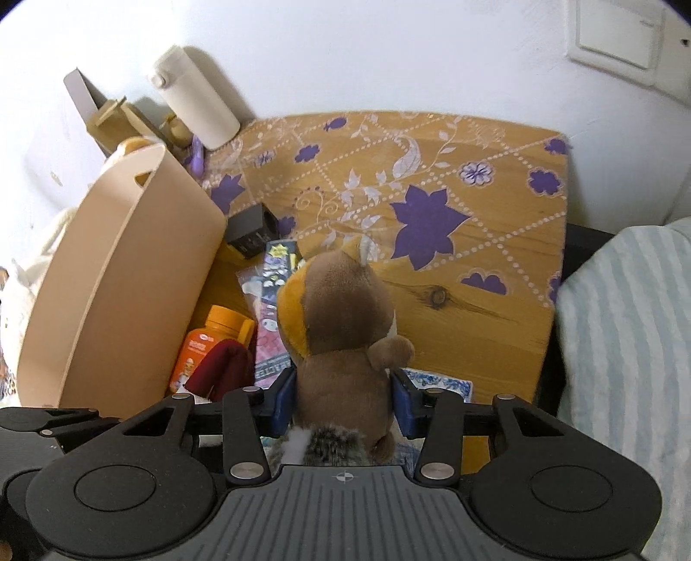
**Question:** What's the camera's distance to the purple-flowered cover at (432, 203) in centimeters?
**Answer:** 23.4

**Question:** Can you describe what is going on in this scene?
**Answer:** A black gripper is positioned around a brown plush toy above a wooden surface decorated with purple flowers and white designs. A tan bin, an orange bottle, a small black box and a white bottle are on the left side. Striped fabric lies to the right, and there is a pale wall behind.

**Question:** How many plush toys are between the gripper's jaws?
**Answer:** One plush toy

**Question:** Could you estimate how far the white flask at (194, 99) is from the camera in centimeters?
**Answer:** 34.2

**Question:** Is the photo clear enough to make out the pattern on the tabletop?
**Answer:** Yes, the lighting is good enough and the tabletop pattern is in fairly clear focus.

